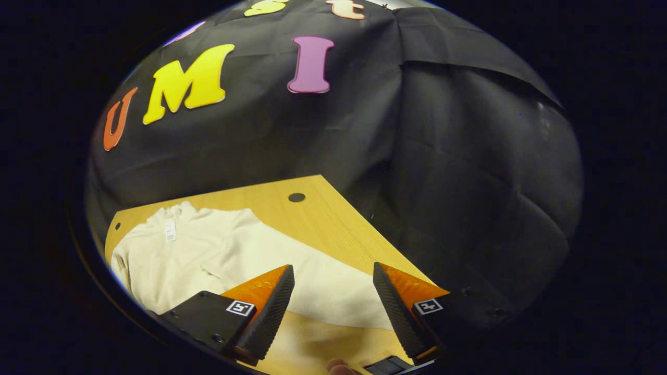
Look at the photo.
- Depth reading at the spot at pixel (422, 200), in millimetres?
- 619 mm
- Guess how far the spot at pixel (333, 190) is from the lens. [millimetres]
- 541 mm
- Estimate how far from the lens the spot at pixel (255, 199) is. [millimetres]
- 475 mm
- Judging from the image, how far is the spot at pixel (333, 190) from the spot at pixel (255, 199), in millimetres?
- 253 mm
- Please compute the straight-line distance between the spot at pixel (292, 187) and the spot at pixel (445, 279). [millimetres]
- 769 mm
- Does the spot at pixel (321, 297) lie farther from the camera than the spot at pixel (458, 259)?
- no
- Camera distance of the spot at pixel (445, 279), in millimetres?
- 503 mm
